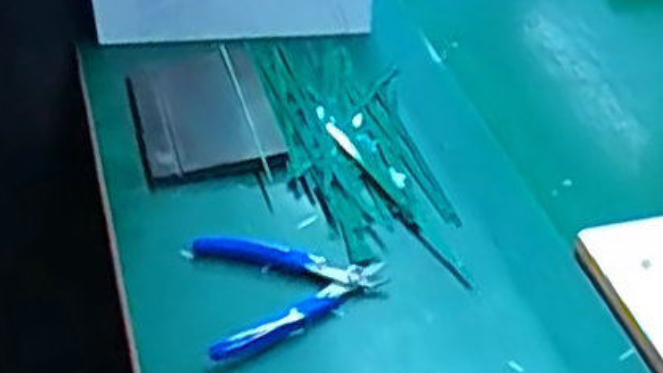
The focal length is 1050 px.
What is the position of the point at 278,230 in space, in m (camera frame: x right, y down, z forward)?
(-0.038, 0.031, 0.747)

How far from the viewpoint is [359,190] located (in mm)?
763

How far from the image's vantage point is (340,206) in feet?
2.467

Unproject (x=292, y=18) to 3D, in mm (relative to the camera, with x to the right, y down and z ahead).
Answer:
(-34, -148, 932)

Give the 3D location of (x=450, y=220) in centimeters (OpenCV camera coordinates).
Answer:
(8.5, 2.4, 74.4)

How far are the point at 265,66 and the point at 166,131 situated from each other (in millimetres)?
125

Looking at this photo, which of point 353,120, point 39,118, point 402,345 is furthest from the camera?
point 39,118

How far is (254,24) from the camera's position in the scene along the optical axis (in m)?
0.927

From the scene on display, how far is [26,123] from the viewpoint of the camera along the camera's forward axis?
1.089 m

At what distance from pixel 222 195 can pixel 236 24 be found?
21.8cm

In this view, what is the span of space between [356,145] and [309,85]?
0.095 m

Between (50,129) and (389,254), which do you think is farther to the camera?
(50,129)

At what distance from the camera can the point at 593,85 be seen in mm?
918

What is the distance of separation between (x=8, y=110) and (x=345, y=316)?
558 mm

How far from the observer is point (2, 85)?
42.06 inches

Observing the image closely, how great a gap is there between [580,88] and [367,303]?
13.71 inches

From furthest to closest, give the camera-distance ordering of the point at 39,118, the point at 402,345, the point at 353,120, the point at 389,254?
the point at 39,118
the point at 353,120
the point at 389,254
the point at 402,345

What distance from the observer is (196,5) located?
0.913m

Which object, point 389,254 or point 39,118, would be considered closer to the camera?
point 389,254

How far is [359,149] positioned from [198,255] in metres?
0.160

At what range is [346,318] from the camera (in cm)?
66.4

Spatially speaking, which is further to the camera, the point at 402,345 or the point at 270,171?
the point at 270,171

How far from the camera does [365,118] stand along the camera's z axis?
833mm
